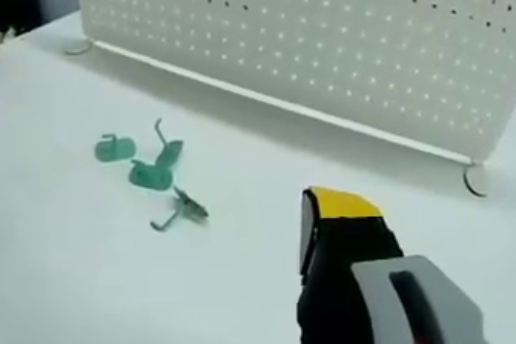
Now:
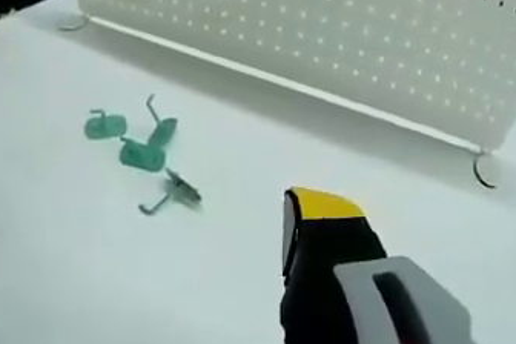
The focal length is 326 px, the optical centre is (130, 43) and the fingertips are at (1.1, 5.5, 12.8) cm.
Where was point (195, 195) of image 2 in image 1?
[203, 212]
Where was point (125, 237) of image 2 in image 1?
[133, 253]
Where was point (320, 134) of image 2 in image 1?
[317, 152]
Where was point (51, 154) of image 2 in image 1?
[62, 175]
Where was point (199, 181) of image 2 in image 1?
[205, 199]
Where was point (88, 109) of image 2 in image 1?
[100, 134]
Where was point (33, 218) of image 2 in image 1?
[45, 236]
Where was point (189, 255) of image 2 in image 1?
[198, 268]
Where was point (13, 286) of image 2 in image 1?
[19, 299]
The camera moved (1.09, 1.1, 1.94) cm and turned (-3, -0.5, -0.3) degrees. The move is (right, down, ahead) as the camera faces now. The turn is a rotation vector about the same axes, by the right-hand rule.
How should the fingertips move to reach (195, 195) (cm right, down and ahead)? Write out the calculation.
Match in image 1: (203, 212)
Lens distortion: too large to triangulate
Depth by eye ≈ 24.6 cm
Right of the camera ≈ 5.4 cm
Down from the camera ≈ 12.7 cm
From the fingertips = (right, down, depth) − fingertips = (5.4, 12.7, 24.6) − (1.1, 5.5, 12.8) = (4.3, 7.2, 11.8) cm
Between the fingers? no
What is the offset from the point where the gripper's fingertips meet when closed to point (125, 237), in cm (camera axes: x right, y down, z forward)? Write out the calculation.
Match in image 1: (133, 253)
Lens distortion: too large to triangulate
Depth by eye ≈ 22.5 cm
Right of the camera ≈ -0.5 cm
Down from the camera ≈ 15.3 cm
From the fingertips = (right, down, depth) − fingertips = (-0.5, 15.3, 22.5) − (1.1, 5.5, 12.8) = (-1.6, 9.8, 9.7) cm
Between the fingers? no
